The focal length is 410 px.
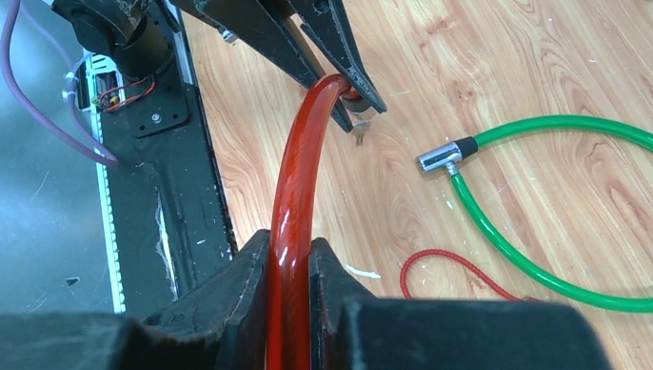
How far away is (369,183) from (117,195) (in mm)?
272

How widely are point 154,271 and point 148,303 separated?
32 mm

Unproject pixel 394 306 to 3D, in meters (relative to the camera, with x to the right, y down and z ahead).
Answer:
(0.006, 0.010, 0.034)

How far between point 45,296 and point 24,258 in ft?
0.172

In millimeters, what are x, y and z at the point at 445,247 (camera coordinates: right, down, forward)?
(111, 59, 387)

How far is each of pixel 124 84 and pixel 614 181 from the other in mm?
532

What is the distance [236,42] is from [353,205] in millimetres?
248

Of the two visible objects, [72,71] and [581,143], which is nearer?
[581,143]

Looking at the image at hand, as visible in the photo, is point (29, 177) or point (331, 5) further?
point (29, 177)

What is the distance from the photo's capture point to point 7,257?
0.423 m

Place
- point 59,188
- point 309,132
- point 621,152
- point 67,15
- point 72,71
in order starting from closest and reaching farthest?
1. point 309,132
2. point 67,15
3. point 621,152
4. point 59,188
5. point 72,71

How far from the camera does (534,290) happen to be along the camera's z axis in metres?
0.367

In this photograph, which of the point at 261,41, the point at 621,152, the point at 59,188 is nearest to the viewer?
the point at 261,41

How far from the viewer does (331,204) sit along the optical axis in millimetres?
411

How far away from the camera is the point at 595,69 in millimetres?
433

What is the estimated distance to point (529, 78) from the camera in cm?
43.6

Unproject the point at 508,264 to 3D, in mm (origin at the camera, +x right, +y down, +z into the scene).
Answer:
(165, 72, 377)

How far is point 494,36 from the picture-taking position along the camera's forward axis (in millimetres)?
457

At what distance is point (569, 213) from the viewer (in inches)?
15.24

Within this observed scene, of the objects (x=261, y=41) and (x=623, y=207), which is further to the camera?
(x=623, y=207)

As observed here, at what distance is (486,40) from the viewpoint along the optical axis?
1.498ft

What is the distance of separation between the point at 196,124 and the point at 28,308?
0.260 meters

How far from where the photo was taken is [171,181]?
435 millimetres
